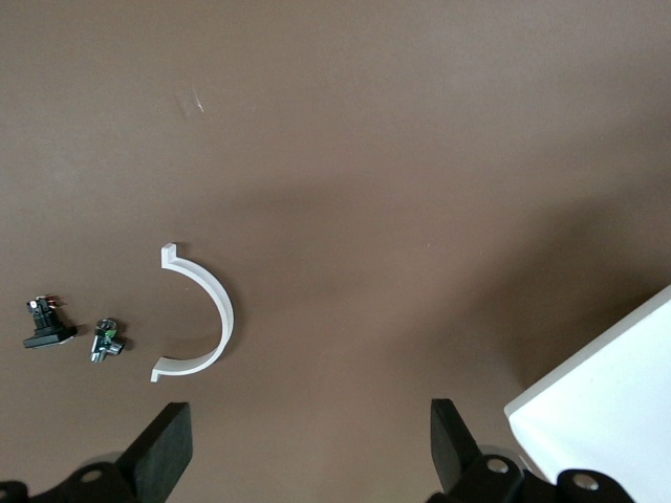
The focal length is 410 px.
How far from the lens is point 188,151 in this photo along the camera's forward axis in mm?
459

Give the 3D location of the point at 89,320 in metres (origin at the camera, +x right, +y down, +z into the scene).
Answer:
(-0.332, 0.085, 0.537)

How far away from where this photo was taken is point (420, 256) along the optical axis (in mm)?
486

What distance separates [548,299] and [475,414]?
18.9 cm

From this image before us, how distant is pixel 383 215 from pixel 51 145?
1.281 feet

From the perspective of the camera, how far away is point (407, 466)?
0.59 m

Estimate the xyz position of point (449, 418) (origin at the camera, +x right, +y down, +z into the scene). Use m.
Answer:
(0.036, 0.052, 0.130)

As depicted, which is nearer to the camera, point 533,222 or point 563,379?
point 563,379

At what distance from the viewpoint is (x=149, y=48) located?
426 mm

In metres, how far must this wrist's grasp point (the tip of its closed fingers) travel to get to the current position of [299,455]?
0.49

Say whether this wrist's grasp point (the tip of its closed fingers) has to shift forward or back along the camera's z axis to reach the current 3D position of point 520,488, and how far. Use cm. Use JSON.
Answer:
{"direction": "back", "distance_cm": 6.7}

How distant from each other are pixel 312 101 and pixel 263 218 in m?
0.14

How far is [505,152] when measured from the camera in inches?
17.42

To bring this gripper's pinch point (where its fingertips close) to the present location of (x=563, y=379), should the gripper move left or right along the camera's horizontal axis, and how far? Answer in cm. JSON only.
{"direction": "right", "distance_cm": 20.2}

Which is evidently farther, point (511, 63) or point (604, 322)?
point (604, 322)

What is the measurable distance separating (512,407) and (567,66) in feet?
1.12

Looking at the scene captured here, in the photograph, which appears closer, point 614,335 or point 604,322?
point 614,335

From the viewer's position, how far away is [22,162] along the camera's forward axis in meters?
0.47

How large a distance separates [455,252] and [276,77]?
281 millimetres

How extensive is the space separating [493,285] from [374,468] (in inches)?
12.81

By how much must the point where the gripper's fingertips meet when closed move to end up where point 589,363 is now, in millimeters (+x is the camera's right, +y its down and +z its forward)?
(223, 29, 178)

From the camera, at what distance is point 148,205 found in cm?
48.2

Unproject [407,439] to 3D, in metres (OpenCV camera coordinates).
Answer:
(0.098, 0.261, 0.575)

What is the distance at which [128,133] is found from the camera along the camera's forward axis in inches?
17.93

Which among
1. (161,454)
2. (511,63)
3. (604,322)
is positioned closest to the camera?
(161,454)

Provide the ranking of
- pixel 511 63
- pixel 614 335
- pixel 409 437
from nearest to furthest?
1. pixel 614 335
2. pixel 511 63
3. pixel 409 437

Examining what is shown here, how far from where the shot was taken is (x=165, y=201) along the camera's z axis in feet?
1.57
